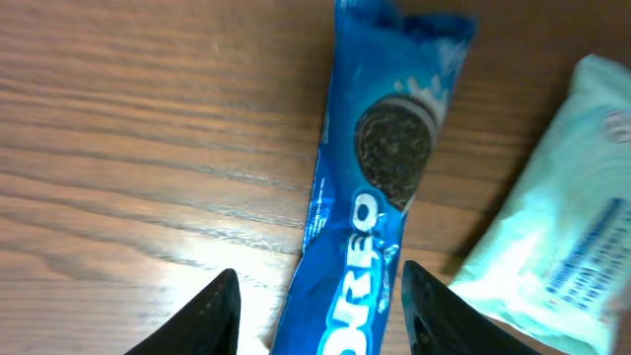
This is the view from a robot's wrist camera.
To approach the pale green packet at (544, 272) from the side away from the Oreo pack at (399, 53), do I come in from the left or right, in the camera view?
right

If the picture were gradually cropped from its right side, which of the Oreo pack at (399, 53) or the pale green packet at (544, 272) would survive longer?
the Oreo pack

